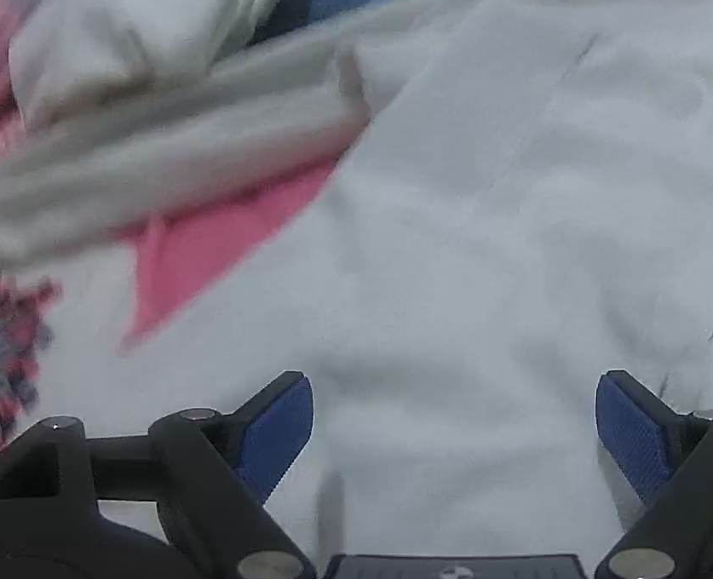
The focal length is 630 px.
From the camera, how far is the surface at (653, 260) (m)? 0.173 m
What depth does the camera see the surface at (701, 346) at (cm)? 14.9 cm
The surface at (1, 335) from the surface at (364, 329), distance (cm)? 19.0 cm
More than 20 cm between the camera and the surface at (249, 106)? yes
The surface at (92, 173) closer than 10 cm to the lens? no
